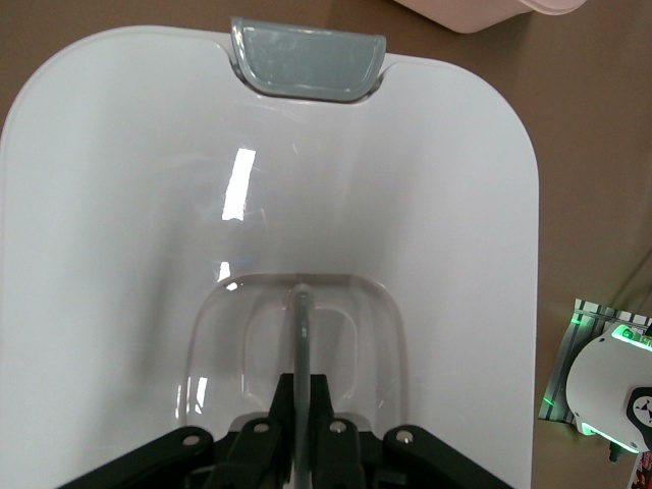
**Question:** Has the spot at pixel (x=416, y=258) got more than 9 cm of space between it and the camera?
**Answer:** yep

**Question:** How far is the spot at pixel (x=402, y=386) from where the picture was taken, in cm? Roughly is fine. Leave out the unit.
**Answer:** 18

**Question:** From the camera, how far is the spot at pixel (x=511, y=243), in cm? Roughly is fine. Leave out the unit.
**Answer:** 18

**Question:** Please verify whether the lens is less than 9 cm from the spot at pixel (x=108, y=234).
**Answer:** nope

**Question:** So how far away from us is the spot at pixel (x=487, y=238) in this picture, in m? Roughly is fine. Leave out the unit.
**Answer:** 0.18

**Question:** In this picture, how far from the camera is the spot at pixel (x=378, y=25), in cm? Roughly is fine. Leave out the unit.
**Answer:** 44

